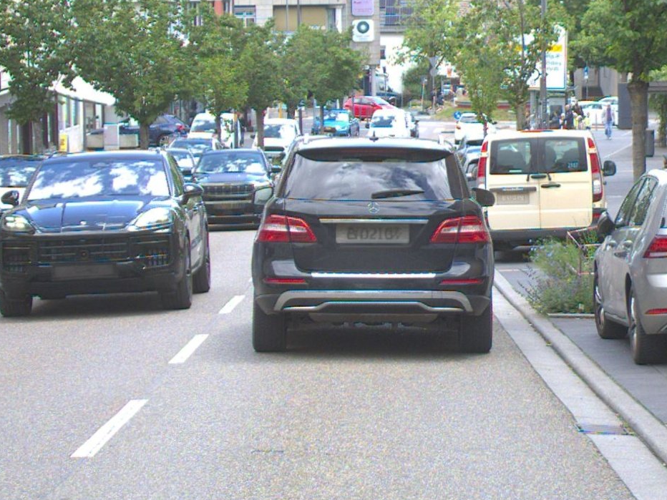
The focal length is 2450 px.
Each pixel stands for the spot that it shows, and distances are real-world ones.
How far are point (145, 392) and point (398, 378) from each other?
6.98 ft

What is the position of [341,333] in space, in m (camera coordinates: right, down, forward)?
(0.07, 0.65, 19.23)

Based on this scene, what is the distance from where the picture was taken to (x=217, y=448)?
13586 millimetres

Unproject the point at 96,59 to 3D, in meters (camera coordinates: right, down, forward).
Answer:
(-4.08, -3.27, 42.32)

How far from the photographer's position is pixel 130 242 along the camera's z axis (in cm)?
2516

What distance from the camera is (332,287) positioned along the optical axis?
1842cm

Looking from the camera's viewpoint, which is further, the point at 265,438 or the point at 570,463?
the point at 265,438

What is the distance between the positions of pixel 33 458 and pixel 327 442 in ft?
5.63

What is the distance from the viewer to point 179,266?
25.6m

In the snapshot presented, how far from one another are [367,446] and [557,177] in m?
21.2

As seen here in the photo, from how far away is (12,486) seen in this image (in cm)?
1214

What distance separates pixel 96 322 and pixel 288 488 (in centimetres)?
1364

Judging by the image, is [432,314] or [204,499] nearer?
[204,499]

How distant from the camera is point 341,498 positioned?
11583 mm

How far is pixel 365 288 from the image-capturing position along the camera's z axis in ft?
60.5

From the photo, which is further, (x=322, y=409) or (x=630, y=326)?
(x=630, y=326)

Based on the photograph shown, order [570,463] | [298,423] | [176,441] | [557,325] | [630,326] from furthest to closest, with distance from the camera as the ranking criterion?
[557,325] > [630,326] > [298,423] > [176,441] > [570,463]

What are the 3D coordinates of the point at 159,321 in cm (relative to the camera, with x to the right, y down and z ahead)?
(-176, 72, 2492)

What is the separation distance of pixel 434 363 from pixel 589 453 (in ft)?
20.0

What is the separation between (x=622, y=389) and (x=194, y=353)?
15.8 ft

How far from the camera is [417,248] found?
18.6 metres

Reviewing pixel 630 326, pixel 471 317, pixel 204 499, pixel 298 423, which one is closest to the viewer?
pixel 204 499

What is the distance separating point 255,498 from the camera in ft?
37.8
